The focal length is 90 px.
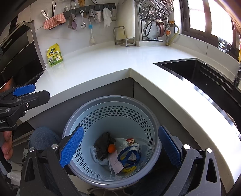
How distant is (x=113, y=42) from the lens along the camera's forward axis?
2.347 feet

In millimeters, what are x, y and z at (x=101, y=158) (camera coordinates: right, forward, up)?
(-83, 328, -230)

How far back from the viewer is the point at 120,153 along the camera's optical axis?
0.35 m

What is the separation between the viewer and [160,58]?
35.7cm

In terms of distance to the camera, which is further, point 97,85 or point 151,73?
point 97,85

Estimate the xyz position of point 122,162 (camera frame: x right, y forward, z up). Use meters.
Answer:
(0.007, 0.295, -0.221)

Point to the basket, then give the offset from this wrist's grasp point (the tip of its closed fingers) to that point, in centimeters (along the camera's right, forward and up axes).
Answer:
[110,101], offset (-3.5, 18.0, 4.2)

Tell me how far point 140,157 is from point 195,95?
12.57 inches

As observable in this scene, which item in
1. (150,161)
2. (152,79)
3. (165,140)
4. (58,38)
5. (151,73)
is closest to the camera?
(165,140)

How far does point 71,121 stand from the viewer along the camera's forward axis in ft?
0.82

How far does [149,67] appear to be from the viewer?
0.29m

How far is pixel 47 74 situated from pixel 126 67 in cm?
48.8

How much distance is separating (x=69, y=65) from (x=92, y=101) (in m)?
0.32

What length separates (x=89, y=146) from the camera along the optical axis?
330 mm

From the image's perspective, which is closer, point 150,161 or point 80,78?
point 150,161

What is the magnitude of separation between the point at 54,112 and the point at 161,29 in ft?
2.40

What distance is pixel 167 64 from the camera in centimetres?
31.8

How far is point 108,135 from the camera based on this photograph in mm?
401
